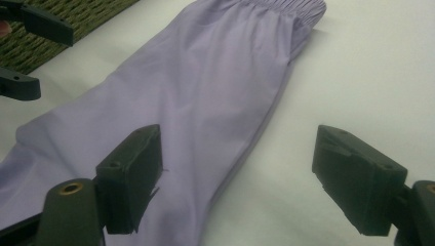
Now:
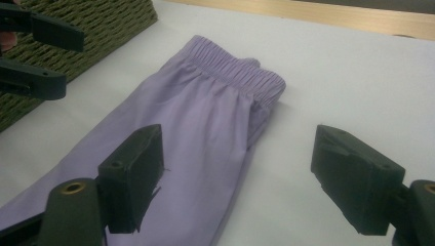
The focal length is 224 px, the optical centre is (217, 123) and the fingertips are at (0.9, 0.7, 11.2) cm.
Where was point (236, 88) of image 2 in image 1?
[277, 11]
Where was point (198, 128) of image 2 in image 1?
[241, 45]
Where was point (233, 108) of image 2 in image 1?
[275, 27]
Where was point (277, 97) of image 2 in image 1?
[319, 17]
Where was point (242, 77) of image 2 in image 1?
[283, 1]
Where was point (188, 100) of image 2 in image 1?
[229, 24]
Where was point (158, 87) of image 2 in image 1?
[199, 12]
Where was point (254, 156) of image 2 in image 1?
[294, 71]
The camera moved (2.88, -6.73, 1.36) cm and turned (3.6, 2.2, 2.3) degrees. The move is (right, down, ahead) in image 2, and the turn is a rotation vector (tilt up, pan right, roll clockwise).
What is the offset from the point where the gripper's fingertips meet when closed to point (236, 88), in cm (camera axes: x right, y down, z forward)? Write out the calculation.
In image 1: (277, 11)
Lens distortion: small
Without the rotation = (277, 11) rotated by (-3.6, -2.2, -2.3) degrees = (262, 27)
Parallax in y = 27 − 88 = -61 px
Pixels from centre = 27 − 123 = -96 px
Depth = (focal length × move down − pixels from centre × move ahead) ÷ parallax = (224 × (-6.73) − (-96) × 1.36) ÷ (-61) = (-1507.52 − (-130.56)) ÷ (-61) = -1376.96 ÷ (-61) = 22.6 cm
Right of the camera = (x − centre x) × depth ÷ focal length = (236 − 217) × 22.6 ÷ 224 = 1.9 cm
Down from the camera = (y − centre y) × depth ÷ focal length = (88 − 123) × 22.6 ÷ 224 = -3.5 cm
From the fingertips = (right, down, depth) − fingertips = (1.9, -3.5, 22.6) − (0.9, 0.7, 11.2) = (1.0, -4.2, 11.4) cm
Would closing now pinch that exact spot? no
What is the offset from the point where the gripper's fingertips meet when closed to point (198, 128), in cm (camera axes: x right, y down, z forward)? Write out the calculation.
In image 1: (241, 45)
Lens distortion: small
Without the rotation = (241, 45) rotated by (-3.6, -2.2, -2.3) degrees = (229, 60)
Parallax in y = 60 − 128 = -68 px
Pixels from centre = 60 − 123 = -63 px
Depth = (focal length × move down − pixels from centre × move ahead) ÷ parallax = (224 × (-6.73) − (-63) × 1.36) ÷ (-68) = (-1507.52 − (-85.68)) ÷ (-68) = -1421.84 ÷ (-68) = 20.9 cm
Right of the camera = (x − centre x) × depth ÷ focal length = (198 − 217) × 20.9 ÷ 224 = -1.8 cm
Down from the camera = (y − centre y) × depth ÷ focal length = (128 − 123) × 20.9 ÷ 224 = 0.5 cm
From the fingertips = (right, down, depth) − fingertips = (-1.8, 0.5, 20.9) − (0.9, 0.7, 11.2) = (-2.7, -0.2, 9.7) cm
Would closing now pinch that exact spot? no
